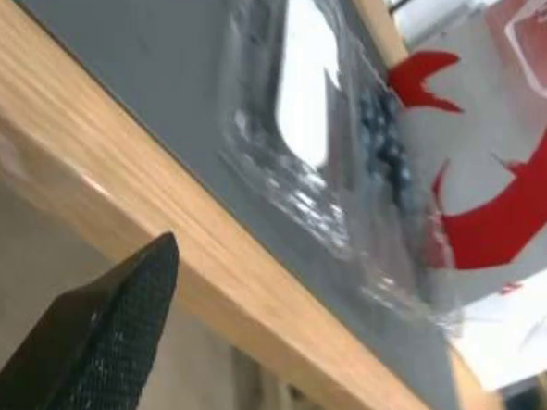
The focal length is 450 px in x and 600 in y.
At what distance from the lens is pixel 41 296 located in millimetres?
990

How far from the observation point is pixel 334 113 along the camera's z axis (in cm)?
29.0

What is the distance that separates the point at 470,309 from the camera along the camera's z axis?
1.384ft

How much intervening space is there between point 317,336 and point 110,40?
0.468ft

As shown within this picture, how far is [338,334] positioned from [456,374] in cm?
24.8

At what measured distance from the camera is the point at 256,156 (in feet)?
0.78

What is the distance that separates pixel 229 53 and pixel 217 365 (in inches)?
47.56

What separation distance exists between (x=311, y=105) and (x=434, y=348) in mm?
235

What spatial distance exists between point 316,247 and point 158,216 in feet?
0.39

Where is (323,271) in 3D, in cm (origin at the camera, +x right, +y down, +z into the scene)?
(3.0, 2.9, 26.4)

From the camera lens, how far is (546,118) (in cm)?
41.6

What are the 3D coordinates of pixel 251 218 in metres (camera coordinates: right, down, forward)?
(-0.010, 0.005, 0.218)

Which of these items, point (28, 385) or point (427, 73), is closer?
point (28, 385)

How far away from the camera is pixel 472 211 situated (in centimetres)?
44.2

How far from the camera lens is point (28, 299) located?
970mm

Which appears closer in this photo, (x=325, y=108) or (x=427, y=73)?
(x=325, y=108)

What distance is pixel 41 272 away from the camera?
1.01 m

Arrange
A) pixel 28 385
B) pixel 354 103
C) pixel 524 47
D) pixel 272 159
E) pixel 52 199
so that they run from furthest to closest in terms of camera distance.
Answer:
pixel 524 47
pixel 354 103
pixel 272 159
pixel 52 199
pixel 28 385

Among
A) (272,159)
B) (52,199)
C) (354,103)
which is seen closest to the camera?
(52,199)

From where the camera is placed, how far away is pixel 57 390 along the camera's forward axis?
76 mm

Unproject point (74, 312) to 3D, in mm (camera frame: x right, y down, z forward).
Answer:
(-38, 16, 92)

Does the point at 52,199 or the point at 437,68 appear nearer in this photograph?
the point at 52,199

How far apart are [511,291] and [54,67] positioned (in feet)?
1.32
